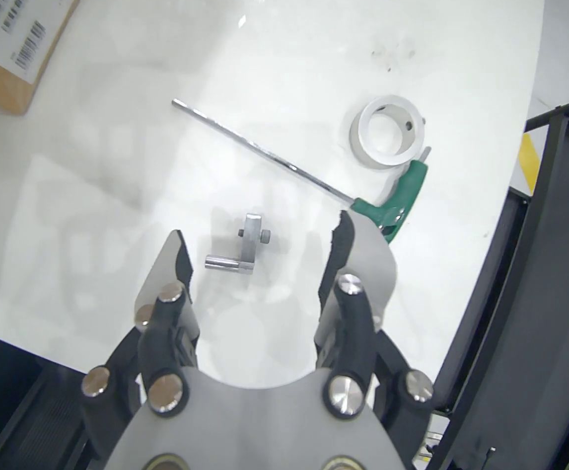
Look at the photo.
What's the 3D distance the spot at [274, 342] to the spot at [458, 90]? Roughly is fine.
246 millimeters.

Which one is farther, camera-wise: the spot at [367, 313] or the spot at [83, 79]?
The spot at [83, 79].

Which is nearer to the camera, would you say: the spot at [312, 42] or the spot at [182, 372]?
The spot at [182, 372].

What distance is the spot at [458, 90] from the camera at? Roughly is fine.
186 millimeters.

